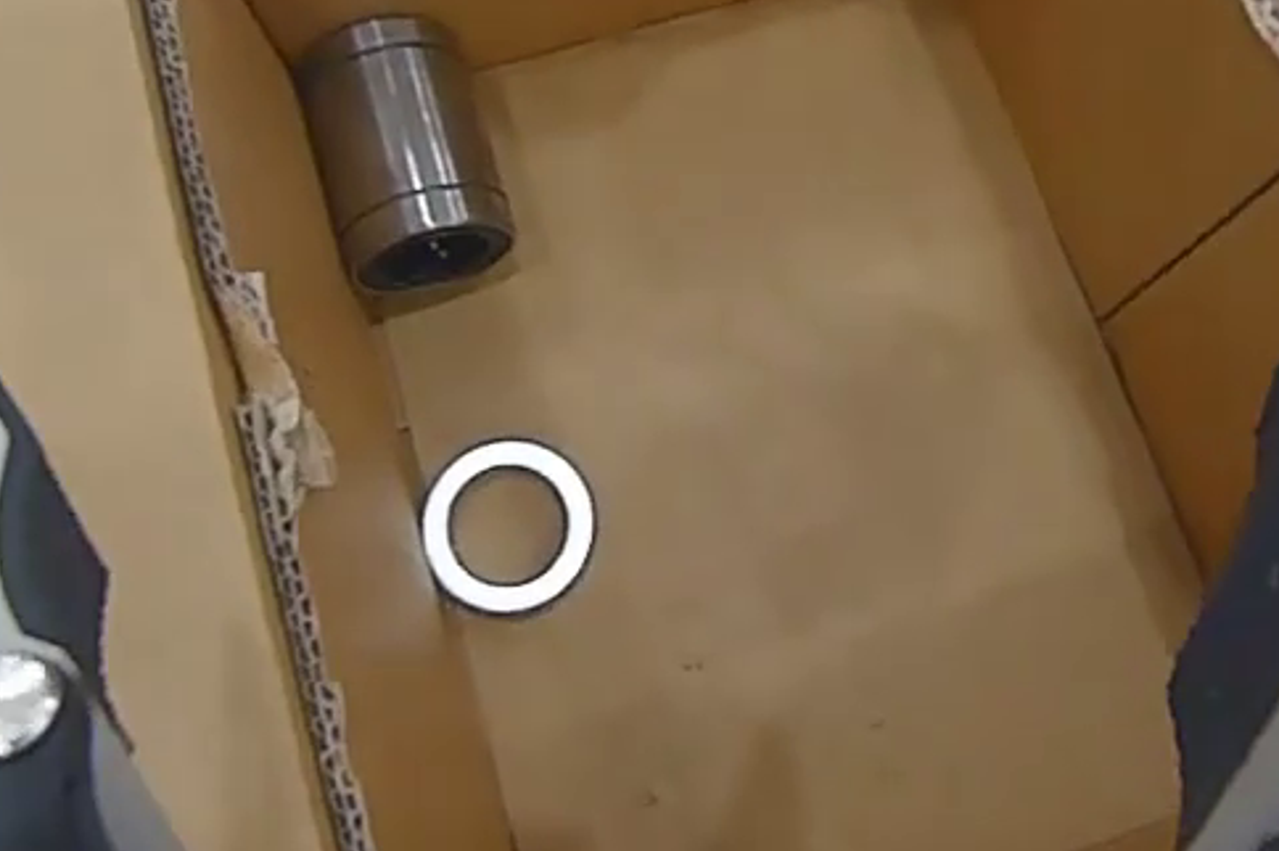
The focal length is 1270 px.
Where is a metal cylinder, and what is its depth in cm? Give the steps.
Location: (405, 165)
Edges: (367, 18), (440, 286)
Apparent span = √((440 - 367)² + (286 - 18)²) = 278 px
True span ≈ 8.2 cm
Distance from the camera = focal length × true span / apparent span = 1270 × 8.2 / 278 = 37.5 cm
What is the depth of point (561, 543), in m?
0.37
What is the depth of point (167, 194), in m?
0.24
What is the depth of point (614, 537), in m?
0.37
